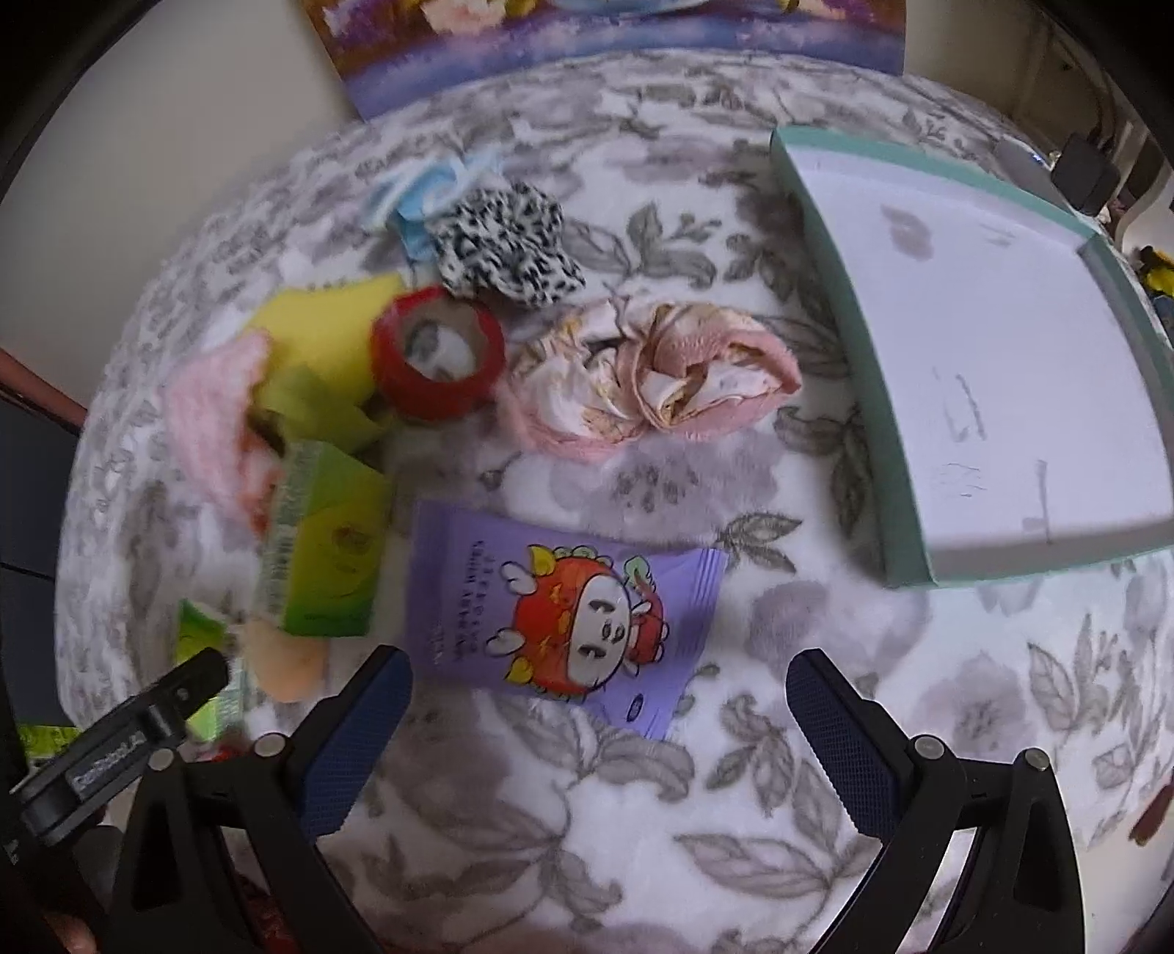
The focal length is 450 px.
Q1. What gripper opening do I need for the purple baby wipes pack?
Options: 0.091 m | 0.016 m | 0.028 m | 0.051 m
A1. 0.051 m

Q2. Looking at this photo, what's the depth of the purple baby wipes pack?
Options: 0.287 m | 0.065 m | 0.136 m
A2. 0.136 m

